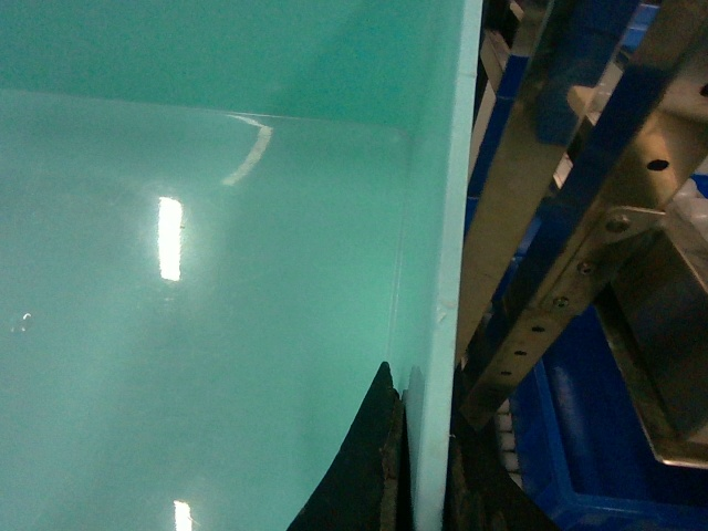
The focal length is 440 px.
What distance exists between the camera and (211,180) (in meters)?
0.193

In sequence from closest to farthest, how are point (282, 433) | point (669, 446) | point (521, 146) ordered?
point (282, 433)
point (521, 146)
point (669, 446)

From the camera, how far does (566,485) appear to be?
580 mm

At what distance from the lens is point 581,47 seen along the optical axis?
0.193 m

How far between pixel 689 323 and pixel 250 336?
0.943 feet

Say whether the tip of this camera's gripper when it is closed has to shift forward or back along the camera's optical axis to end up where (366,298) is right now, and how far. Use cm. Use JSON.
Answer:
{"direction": "forward", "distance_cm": 7.6}

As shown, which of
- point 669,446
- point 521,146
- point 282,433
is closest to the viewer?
point 282,433

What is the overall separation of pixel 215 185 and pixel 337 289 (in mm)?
71

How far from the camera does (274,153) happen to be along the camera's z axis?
19.6 centimetres

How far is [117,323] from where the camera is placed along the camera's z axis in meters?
0.177

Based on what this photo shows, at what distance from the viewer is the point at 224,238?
0.609ft

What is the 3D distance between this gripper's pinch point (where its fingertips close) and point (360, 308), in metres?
0.077

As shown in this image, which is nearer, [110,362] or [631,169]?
[110,362]

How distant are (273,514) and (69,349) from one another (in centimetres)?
10.3

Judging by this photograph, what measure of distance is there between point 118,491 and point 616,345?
356 millimetres

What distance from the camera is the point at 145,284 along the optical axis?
0.594ft

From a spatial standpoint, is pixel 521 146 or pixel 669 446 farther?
pixel 669 446

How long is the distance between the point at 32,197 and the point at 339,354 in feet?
0.493

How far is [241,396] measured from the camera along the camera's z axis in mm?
167

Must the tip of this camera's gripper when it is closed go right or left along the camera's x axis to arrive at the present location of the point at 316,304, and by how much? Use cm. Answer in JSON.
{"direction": "left", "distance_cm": 2.8}

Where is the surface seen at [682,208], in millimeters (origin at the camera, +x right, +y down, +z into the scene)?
(219, -44, 306)

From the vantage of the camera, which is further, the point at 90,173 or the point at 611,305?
the point at 611,305

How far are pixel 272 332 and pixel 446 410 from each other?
0.113 metres

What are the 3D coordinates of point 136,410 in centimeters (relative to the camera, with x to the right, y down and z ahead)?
(-8.6, 5.2, 16.6)

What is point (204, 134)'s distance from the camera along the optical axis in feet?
0.651

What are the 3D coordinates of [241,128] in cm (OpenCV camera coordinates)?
(-5.5, -6.5, 19.9)

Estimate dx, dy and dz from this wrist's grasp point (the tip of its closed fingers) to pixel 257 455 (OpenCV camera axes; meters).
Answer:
(-0.048, 0.043, 0.059)
